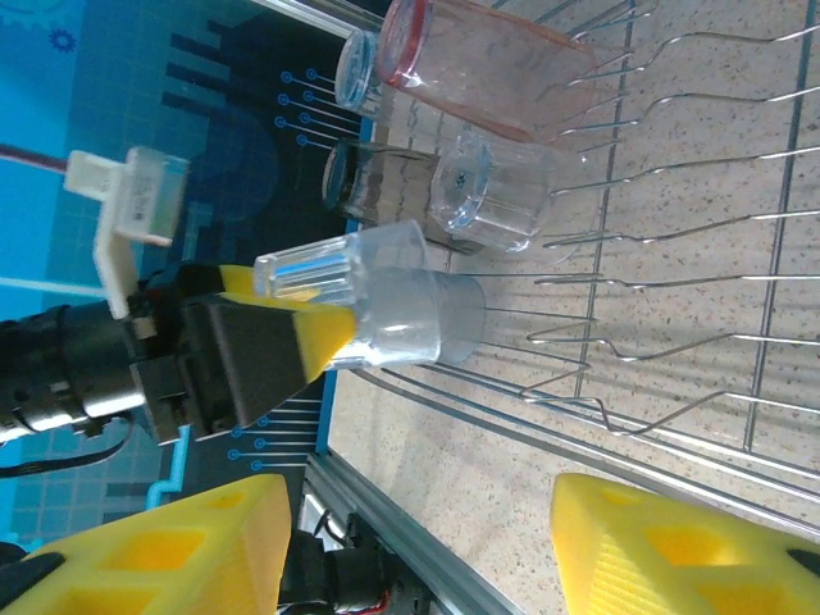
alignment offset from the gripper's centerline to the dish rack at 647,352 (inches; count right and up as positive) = 6, -4
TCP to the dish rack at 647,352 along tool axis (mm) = 212
